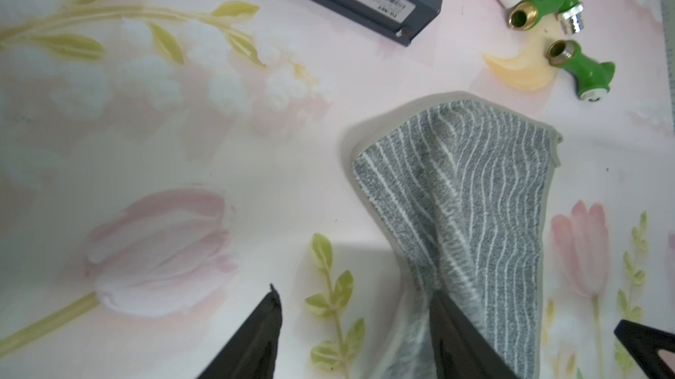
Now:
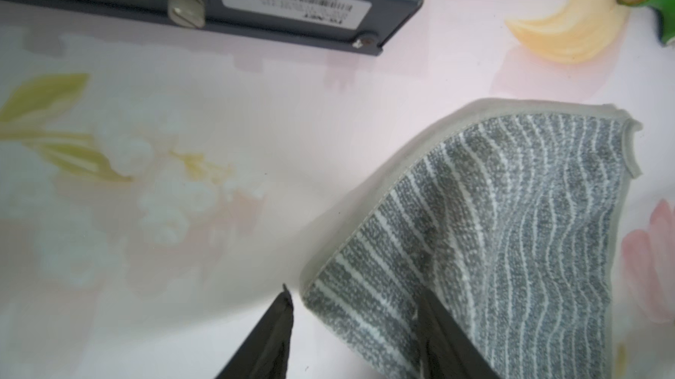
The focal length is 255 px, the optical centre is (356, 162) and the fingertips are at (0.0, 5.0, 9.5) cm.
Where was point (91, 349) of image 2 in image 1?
[219, 154]
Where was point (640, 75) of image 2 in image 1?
[563, 111]
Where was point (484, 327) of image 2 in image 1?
[453, 233]
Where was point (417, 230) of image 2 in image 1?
[417, 152]
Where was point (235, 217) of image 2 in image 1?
[314, 108]
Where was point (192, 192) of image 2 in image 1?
[294, 85]
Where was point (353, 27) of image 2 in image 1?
[400, 21]
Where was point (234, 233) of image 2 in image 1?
[311, 117]
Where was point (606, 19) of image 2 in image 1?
[542, 72]
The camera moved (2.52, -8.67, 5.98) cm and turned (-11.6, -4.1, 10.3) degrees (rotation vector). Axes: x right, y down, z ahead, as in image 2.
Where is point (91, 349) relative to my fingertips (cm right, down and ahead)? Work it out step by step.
In image 1: (219, 154)
Lens distortion: small
Corrected for the turn = (219, 154) rotated by (11.6, 4.1, -10.3) degrees = (236, 126)
Shift in y = 126 - 349 = -223 px
Pixels from centre = 126 - 162 = -36 px
Depth = (focal length * move down - pixels from centre * move ahead) / shift = (255 * (-8.67) - (-36) * 5.98) / (-223) = (-2210.85 - (-215.28)) / (-223) = -1995.57 / (-223) = 8.9 cm
Right of the camera: about -9.3 cm
Down from the camera: about 6.2 cm
From the fingertips = (right, down, depth) - fingertips = (-9.3, 6.2, 8.9) - (0.0, 5.0, 9.5) = (-9.3, 1.2, -0.6) cm
If I closed now, would that point be between the fingertips? no
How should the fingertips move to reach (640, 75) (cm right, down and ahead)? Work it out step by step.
In image 1: (563, 111)
Lens distortion: small
Corrected for the turn = (563, 111) rotated by (11.6, 4.1, -10.3) degrees = (595, 4)
Shift in y = 4 - 75 = -71 px
Pixels from centre = 4 - 162 = -158 px
Depth = (focal length * move down - pixels from centre * move ahead) / shift = (255 * (-8.67) - (-158) * 5.98) / (-71) = (-2210.85 - (-944.84)) / (-71) = -1266.01 / (-71) = 17.8 cm
Right of the camera: about 19.9 cm
Down from the camera: about -5.6 cm
From the fingertips = (right, down, depth) - fingertips = (19.9, -5.6, 17.8) - (0.0, 5.0, 9.5) = (19.9, -10.6, 8.3) cm
If I closed now, would that point be between the fingertips? no
